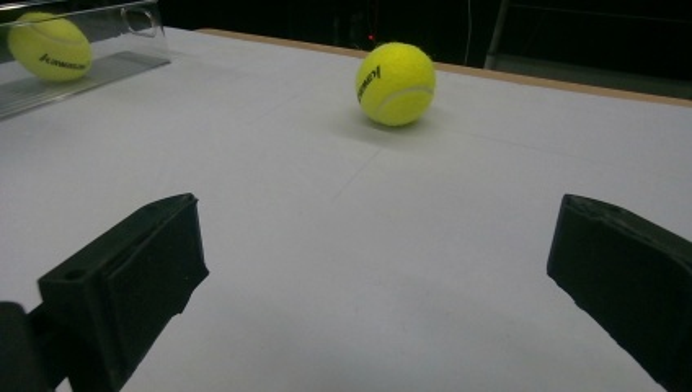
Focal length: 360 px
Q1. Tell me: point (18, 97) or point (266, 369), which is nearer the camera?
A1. Point (266, 369)

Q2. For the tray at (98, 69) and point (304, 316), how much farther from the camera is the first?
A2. 21cm

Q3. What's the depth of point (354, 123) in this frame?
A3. 31cm

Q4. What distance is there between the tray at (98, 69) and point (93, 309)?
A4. 41cm

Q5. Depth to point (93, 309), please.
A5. 5cm

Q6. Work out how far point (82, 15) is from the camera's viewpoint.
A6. 34cm

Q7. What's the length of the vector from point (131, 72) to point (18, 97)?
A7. 11cm

